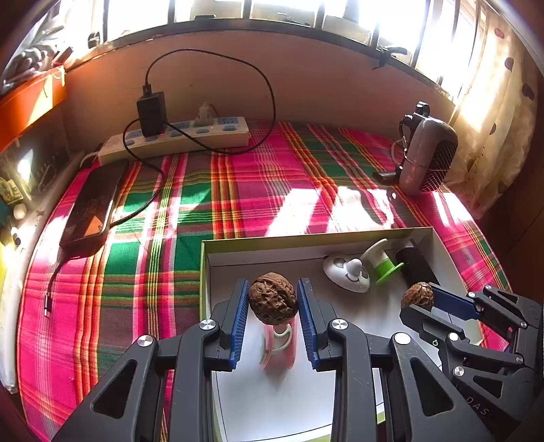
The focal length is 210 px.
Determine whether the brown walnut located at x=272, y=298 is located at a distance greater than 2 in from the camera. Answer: Yes.
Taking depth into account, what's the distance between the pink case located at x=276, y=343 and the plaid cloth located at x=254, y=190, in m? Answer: About 0.168 m.
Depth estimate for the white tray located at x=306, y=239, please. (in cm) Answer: About 16.1 cm.
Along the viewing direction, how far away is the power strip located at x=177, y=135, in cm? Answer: About 27.1 cm.
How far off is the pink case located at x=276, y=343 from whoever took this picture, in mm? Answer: About 123 mm.
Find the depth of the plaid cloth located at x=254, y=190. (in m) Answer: About 0.238 m.
